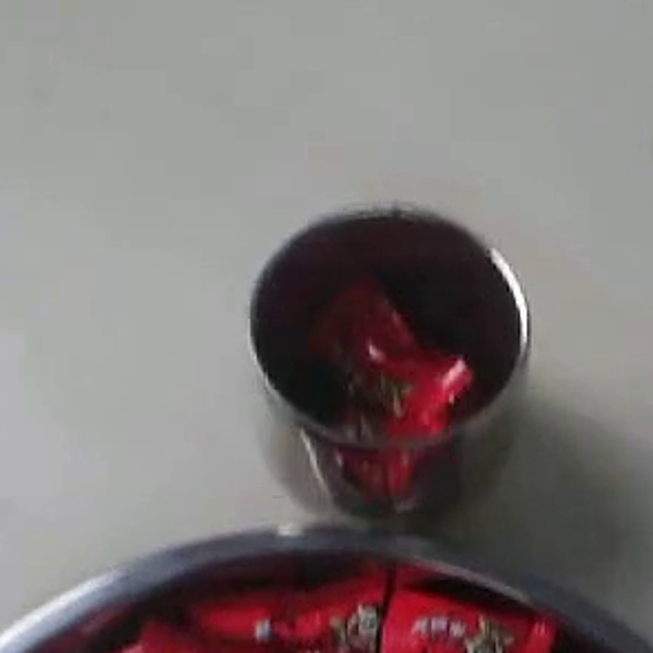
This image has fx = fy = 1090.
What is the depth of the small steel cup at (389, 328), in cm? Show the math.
Actual size ≈ 7.7 cm
Edges: (389, 209), (389, 519)
Size in pixels = 519 - 209 = 310 px
Distance from the camera = focal length · actual size / size in pixels = 1090 · 7.7 / 310 = 27.1 cm
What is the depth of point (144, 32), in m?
0.374
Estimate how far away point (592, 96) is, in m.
0.372
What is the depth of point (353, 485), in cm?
26.4
